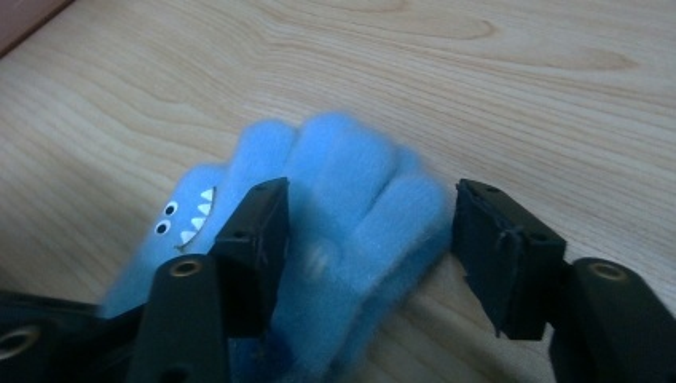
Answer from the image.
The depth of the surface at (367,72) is 14.6 cm.
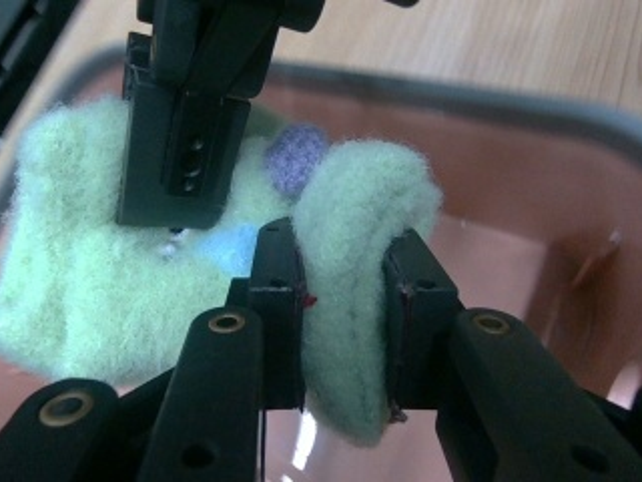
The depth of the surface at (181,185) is 9.9 cm.
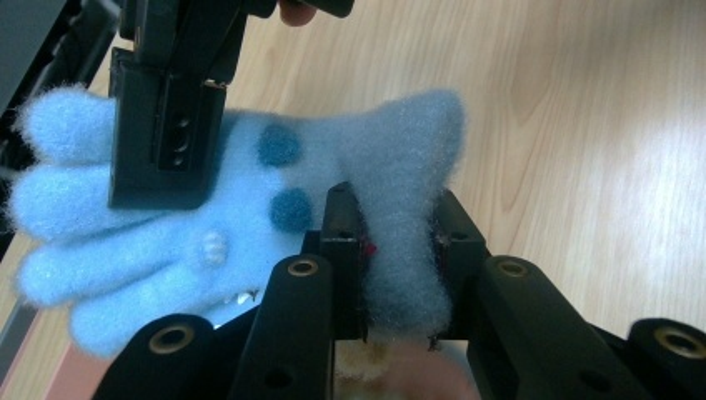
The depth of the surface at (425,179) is 8.6 cm.
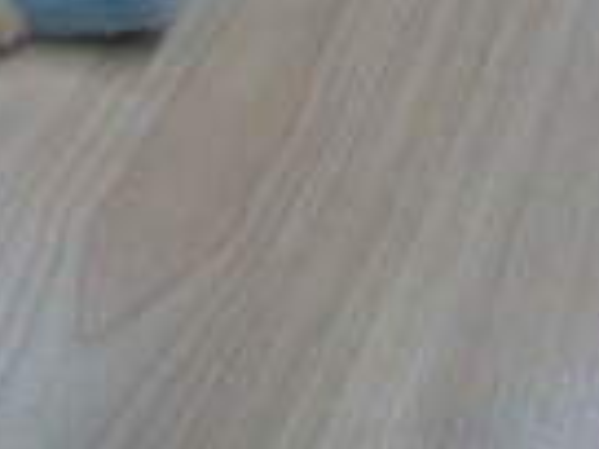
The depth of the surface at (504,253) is 16.1 cm.
